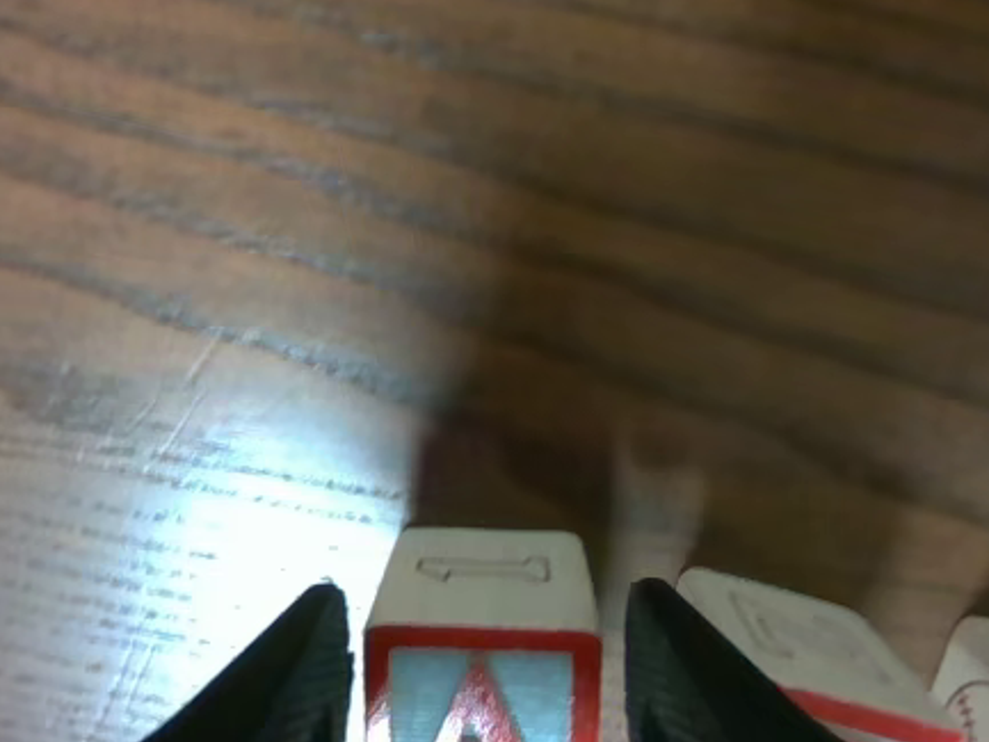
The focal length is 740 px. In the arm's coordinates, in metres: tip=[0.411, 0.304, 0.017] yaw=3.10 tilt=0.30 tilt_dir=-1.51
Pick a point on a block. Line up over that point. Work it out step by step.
Block: pixel (480, 638)
Spot straight below the gripper: (476, 640)
Offset right in the picture ≈ 0.001 m
Offset up in the picture ≈ 0.005 m
Picture right, in the arm's axes = (cos(yaw), sin(yaw)) = (cos(3.10), sin(3.10)) = (-0.999, 0.042)
Picture up, in the arm's axes = (-sin(yaw), cos(yaw)) = (-0.042, -0.999)
Move = offset right · picture right + offset up · picture up = 0.001 · (-0.999, 0.042) + 0.005 · (-0.042, -0.999) = (-0.001, -0.005) m
Target = tip + move = (0.411, 0.304) + (-0.001, -0.005) = (0.410, 0.299) m
Distance to move = √((-0.001)² + (-0.005)²) = 0.005 m
Lined up already (within 0.02 m)? 0.005 < 0.02, so yes
